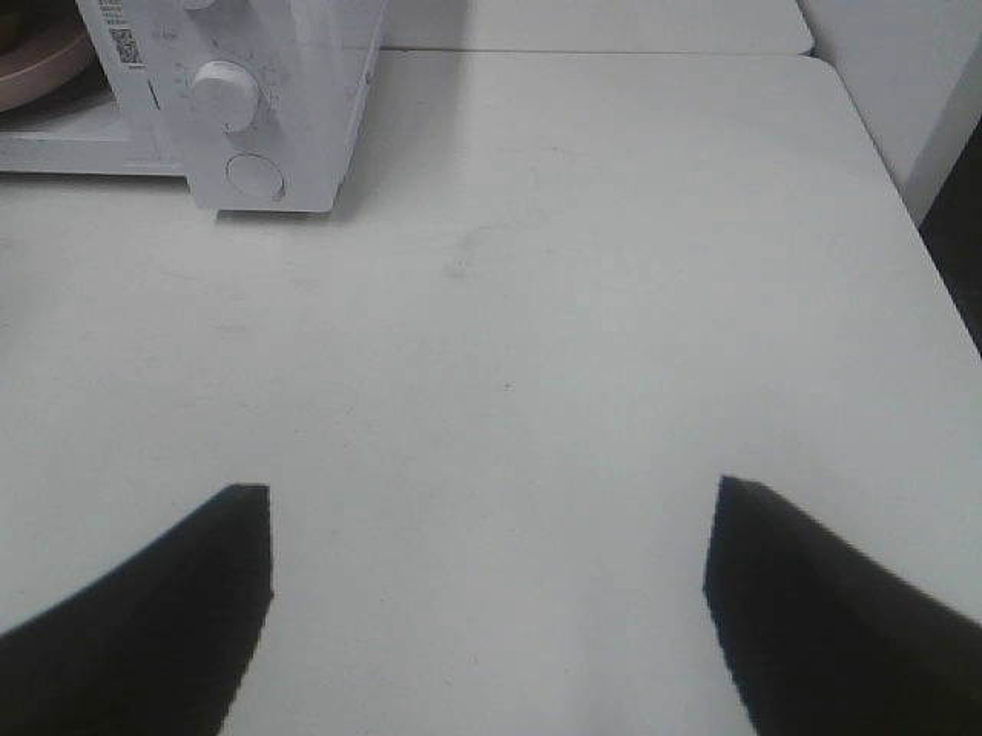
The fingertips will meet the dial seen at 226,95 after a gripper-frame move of 14 cm left, 4 cm up and 36 cm forward.
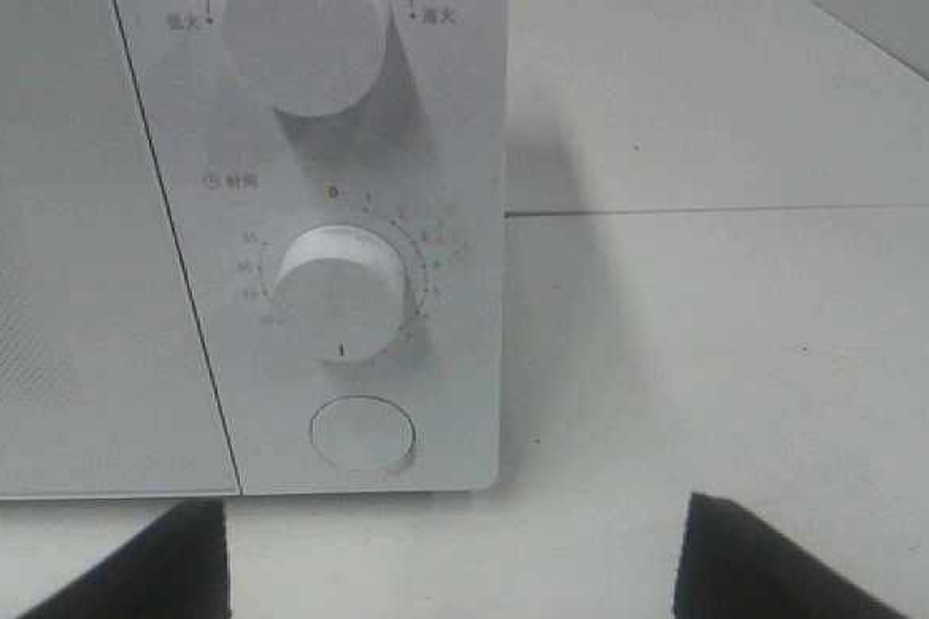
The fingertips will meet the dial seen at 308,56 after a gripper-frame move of 3 cm left, 7 cm up and 10 cm forward.
